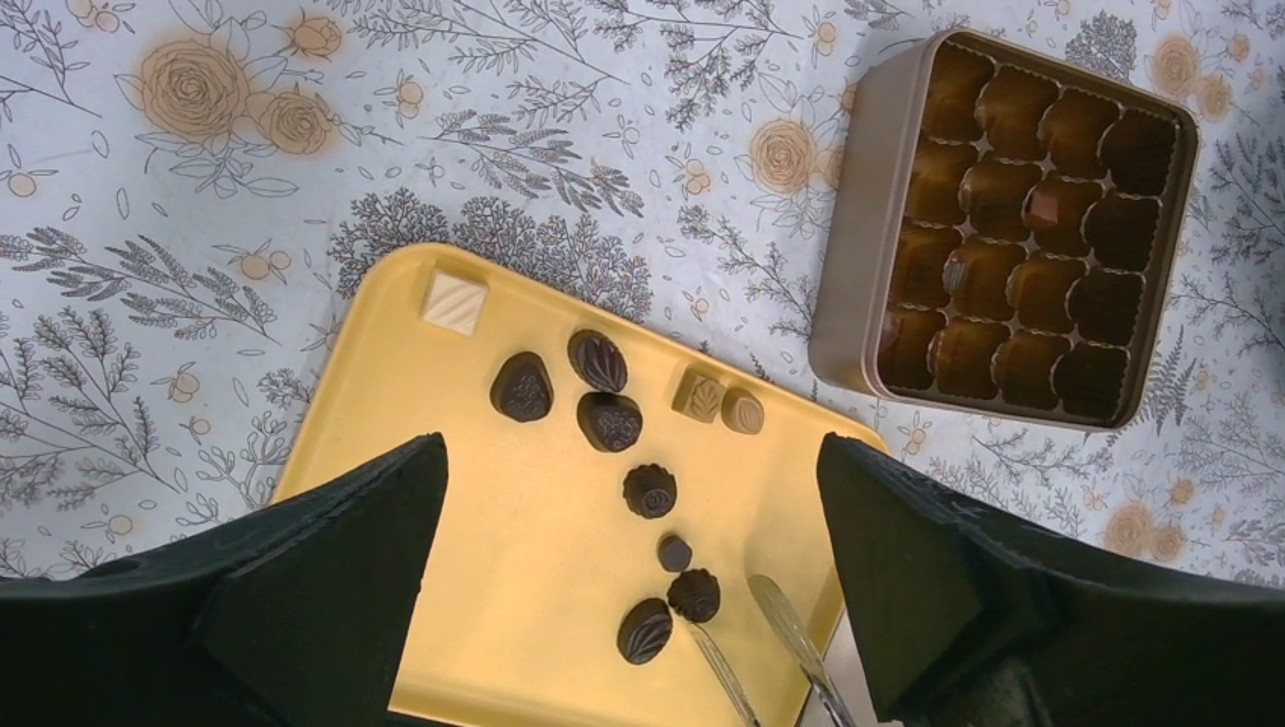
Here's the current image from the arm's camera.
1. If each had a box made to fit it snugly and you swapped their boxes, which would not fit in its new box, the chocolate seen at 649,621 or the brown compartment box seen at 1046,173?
The brown compartment box.
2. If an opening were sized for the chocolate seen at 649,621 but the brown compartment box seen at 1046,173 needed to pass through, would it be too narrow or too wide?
Too narrow.
